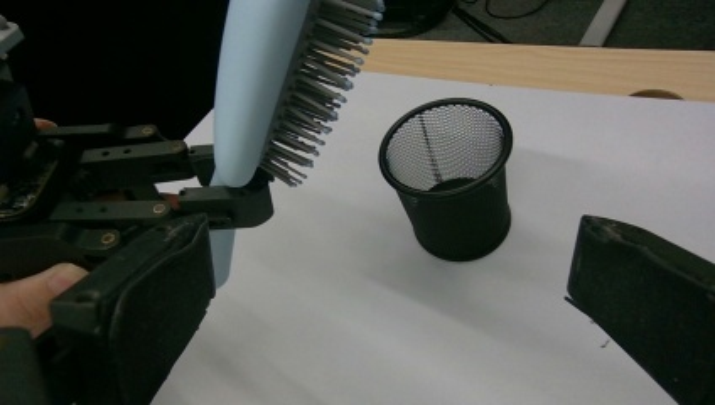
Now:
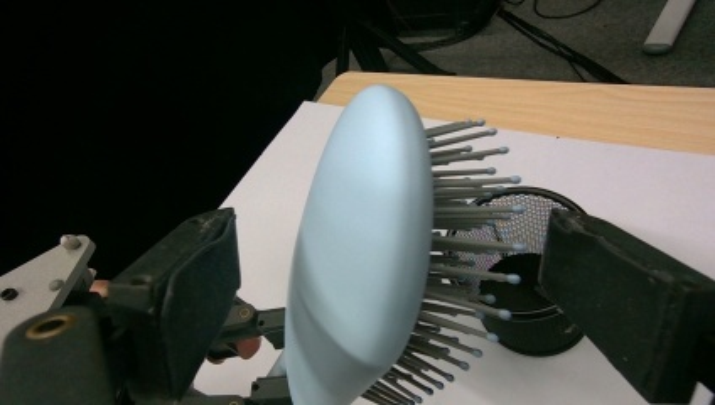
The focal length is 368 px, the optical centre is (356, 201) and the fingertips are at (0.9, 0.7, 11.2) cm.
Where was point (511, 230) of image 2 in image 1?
[444, 139]
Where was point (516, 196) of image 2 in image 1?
[450, 107]
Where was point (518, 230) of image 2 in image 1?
[451, 139]
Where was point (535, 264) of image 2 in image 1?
[467, 184]
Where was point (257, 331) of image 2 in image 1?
[189, 164]
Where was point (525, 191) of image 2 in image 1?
[458, 102]
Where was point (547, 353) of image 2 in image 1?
[470, 258]
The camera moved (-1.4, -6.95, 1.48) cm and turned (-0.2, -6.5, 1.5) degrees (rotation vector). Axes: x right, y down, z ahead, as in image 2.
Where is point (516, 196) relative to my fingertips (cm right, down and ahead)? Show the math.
In image 1: (450, 107)
Lens distortion: small
With the camera's turn undone = (450, 107) rotated by (0.2, 6.5, -1.5) degrees = (493, 99)
Parallax in y = 99 - 196 = -97 px
Pixels from centre = 99 - 201 = -102 px
Depth = (focal length * move down - pixels from centre * move ahead) / parallax = (368 * (-6.95) - (-102) * 1.48) / (-97) = (-2557.6 - (-150.96)) / (-97) = -2406.64 / (-97) = 24.8 cm
Right of the camera = (x - centre x) * depth / focal length = (516 - 356) * 24.8 / 368 = 10.8 cm
Down from the camera = (y - centre y) * depth / focal length = (196 - 201) * 24.8 / 368 = -0.3 cm
From the fingertips = (right, down, depth) - fingertips = (10.8, -0.3, 24.8) - (0.9, 0.7, 11.2) = (9.9, -1.0, 13.6) cm
If I closed now, would that point be between the fingertips? no
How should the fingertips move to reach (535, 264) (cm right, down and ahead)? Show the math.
In image 1: (467, 184)
Lens distortion: small
With the camera's turn undone = (467, 184) rotated by (0.2, 6.5, -1.5) degrees = (514, 178)
Parallax in y = 178 - 264 = -86 px
Pixels from centre = 178 - 201 = -23 px
Depth = (focal length * move down - pixels from centre * move ahead) / parallax = (368 * (-6.95) - (-23) * 1.48) / (-86) = (-2557.6 - (-34.04)) / (-86) = -2523.56 / (-86) = 29.3 cm
Right of the camera = (x - centre x) * depth / focal length = (535 - 356) * 29.3 / 368 = 14.3 cm
Down from the camera = (y - centre y) * depth / focal length = (264 - 201) * 29.3 / 368 = 5.0 cm
From the fingertips = (right, down, depth) - fingertips = (14.3, 5.0, 29.3) - (0.9, 0.7, 11.2) = (13.4, 4.3, 18.1) cm
If I closed now, would that point be between the fingertips? no
